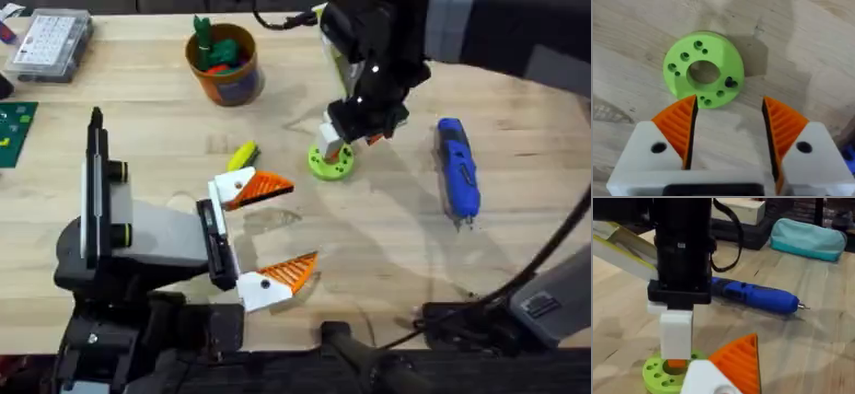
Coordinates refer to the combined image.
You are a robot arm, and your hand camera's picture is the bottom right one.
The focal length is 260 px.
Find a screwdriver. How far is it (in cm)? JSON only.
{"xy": [756, 296], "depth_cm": 51.6}
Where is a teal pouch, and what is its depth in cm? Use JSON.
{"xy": [806, 238], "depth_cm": 81.4}
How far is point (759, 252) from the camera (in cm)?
82.1
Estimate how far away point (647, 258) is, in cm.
28.9
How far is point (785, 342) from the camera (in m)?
0.457
